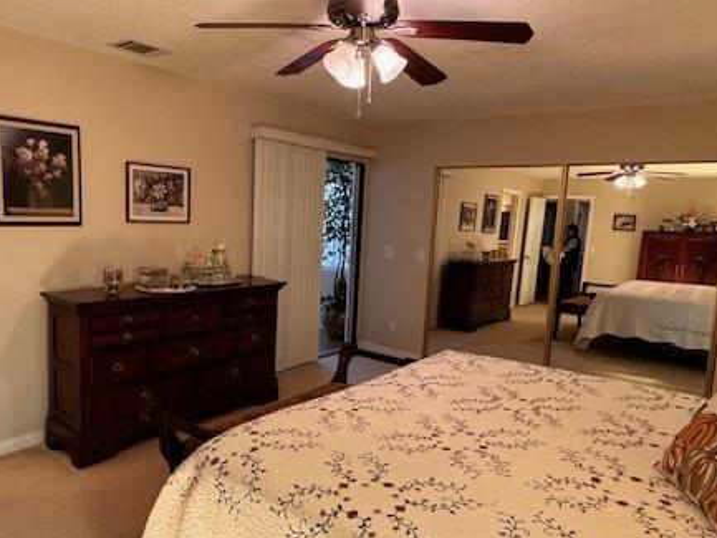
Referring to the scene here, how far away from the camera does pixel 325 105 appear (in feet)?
15.2

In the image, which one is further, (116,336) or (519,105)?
(519,105)

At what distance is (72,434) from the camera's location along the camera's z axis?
115 inches

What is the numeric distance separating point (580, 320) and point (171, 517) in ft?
13.2

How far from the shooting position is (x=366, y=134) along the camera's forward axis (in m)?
5.47

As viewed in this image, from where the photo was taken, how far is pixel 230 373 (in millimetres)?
3690

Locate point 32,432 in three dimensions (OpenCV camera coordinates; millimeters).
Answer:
(-1996, 1002, 3108)

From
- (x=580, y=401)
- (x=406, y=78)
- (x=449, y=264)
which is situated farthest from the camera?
(x=449, y=264)

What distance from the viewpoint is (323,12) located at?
2497 mm

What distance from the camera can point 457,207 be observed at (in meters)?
5.25

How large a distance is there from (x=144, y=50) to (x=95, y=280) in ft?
4.82

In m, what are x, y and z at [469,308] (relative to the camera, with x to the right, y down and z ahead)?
(1.10, 0.40, 5.35)

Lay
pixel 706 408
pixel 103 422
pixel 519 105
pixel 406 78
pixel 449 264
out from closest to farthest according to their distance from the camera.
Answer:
1. pixel 706 408
2. pixel 103 422
3. pixel 406 78
4. pixel 519 105
5. pixel 449 264

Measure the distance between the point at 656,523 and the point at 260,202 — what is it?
3.61 meters

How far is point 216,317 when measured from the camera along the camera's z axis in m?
3.54

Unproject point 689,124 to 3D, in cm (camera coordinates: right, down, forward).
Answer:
(242, -105, 403)

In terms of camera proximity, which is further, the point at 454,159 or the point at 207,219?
the point at 454,159

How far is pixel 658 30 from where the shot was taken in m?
2.64

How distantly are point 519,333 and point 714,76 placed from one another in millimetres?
2542

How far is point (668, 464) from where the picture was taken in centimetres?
164

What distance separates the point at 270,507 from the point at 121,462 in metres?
1.97

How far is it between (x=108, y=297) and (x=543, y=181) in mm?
3639
